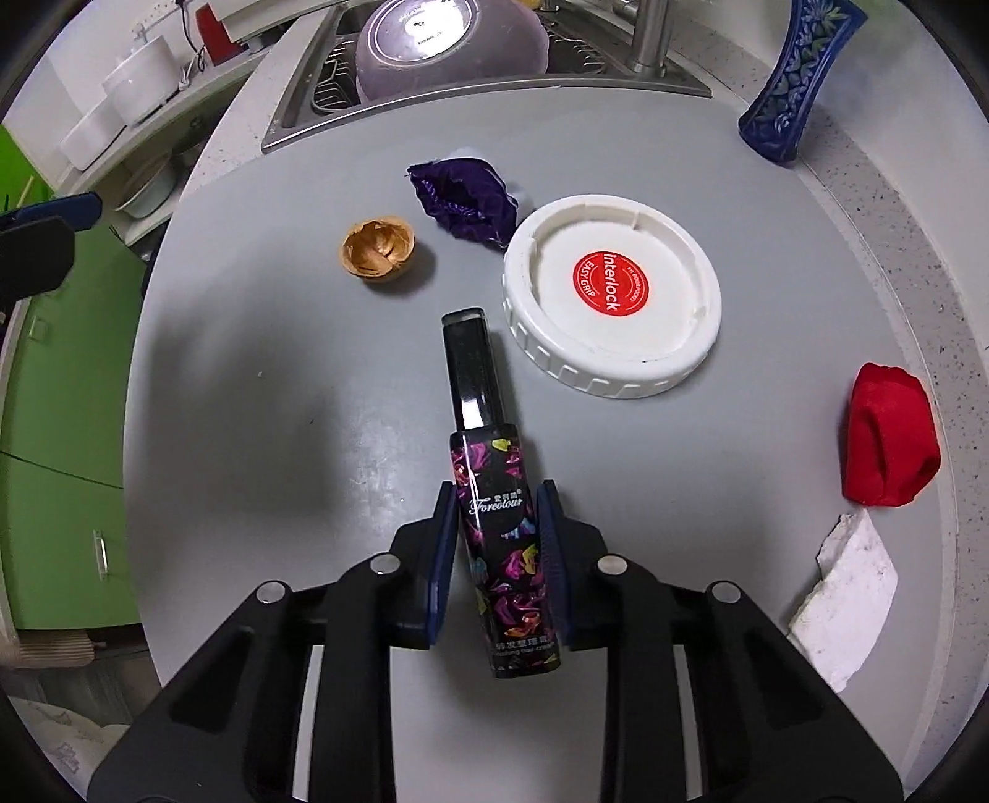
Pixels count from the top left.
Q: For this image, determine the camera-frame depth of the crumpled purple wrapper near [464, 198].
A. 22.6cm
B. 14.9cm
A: B. 14.9cm
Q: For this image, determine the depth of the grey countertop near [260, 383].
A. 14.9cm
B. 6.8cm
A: A. 14.9cm
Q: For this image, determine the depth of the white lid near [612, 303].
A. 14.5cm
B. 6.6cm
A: A. 14.5cm
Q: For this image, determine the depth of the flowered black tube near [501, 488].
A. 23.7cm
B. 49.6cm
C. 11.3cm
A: C. 11.3cm
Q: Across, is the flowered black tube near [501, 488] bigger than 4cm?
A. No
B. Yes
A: A. No
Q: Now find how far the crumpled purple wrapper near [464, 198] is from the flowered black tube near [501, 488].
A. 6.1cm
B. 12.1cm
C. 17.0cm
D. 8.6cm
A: B. 12.1cm
